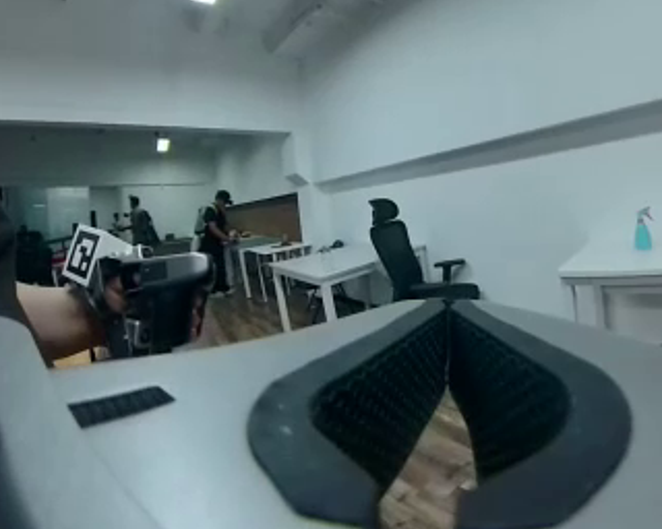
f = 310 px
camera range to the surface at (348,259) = 98.9 inches
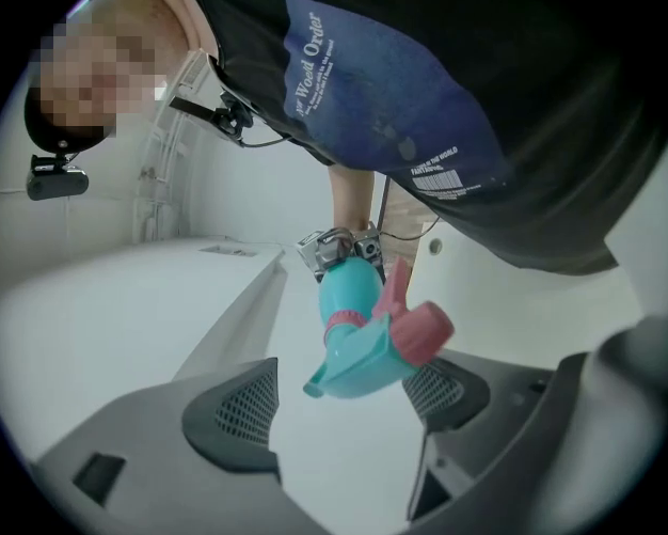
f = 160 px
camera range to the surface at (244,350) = 21.4 inches
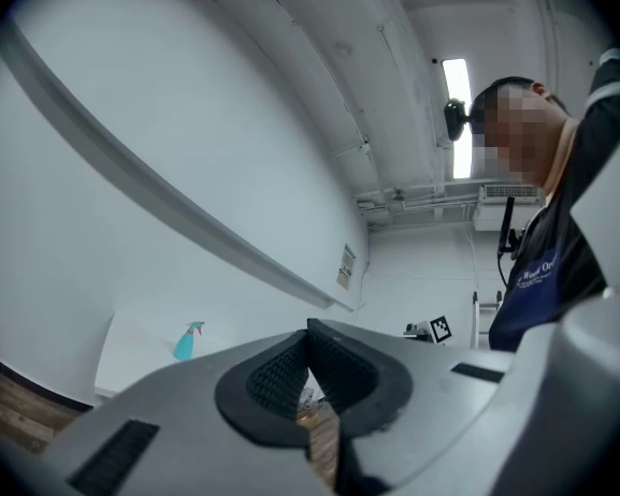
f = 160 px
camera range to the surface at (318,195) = 65.3 inches
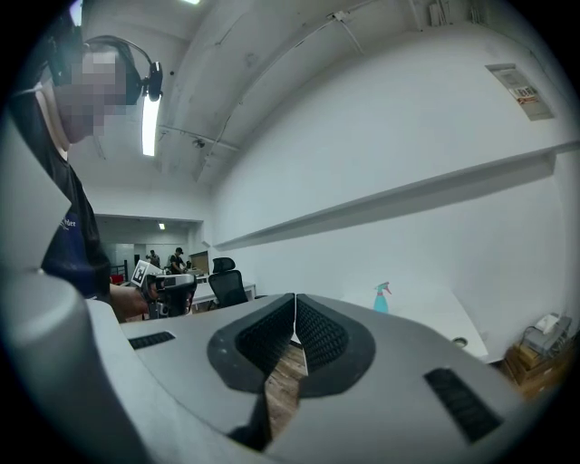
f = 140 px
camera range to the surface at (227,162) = 98.9 inches
